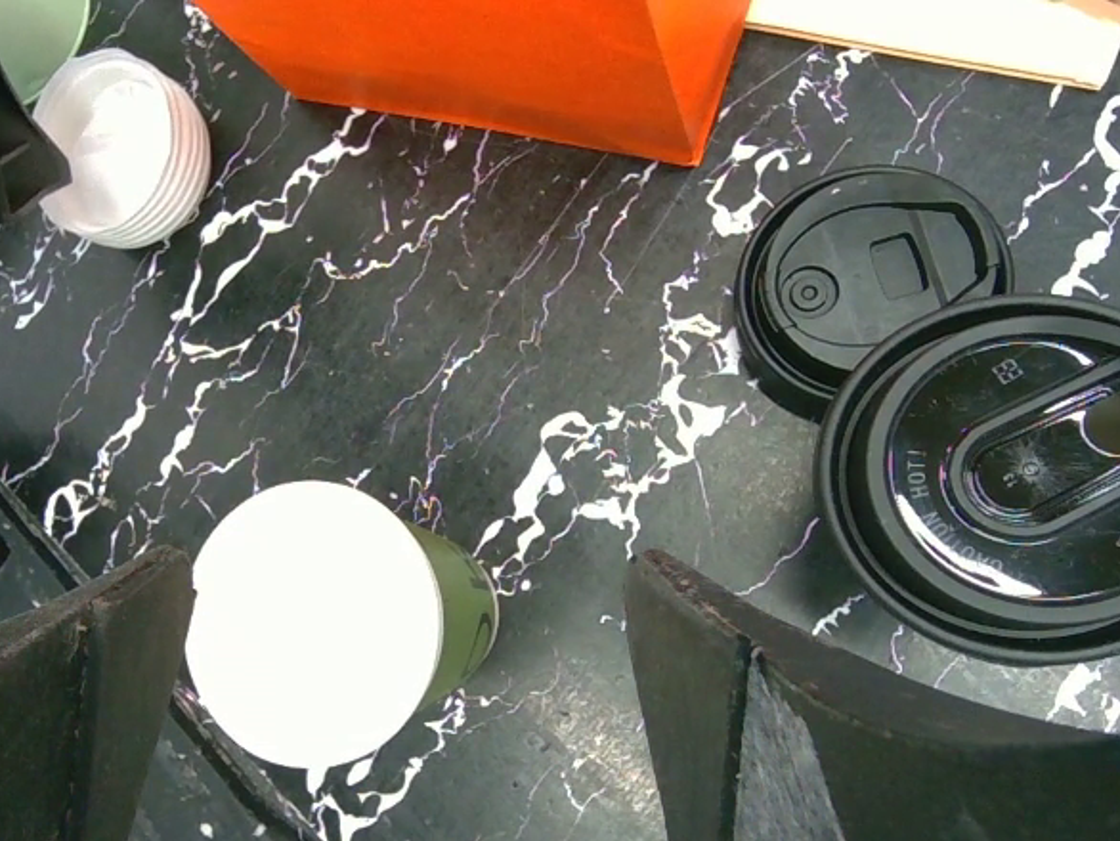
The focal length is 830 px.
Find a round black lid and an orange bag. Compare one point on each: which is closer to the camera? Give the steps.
Round black lid: pixel (1036, 440), depth ~ 18.7 cm
Orange bag: pixel (597, 75), depth ~ 28.8 cm
Depths: 18.7 < 28.8
Closer: round black lid
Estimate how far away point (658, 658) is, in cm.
12.7
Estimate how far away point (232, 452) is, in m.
0.407
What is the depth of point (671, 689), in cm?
12.1
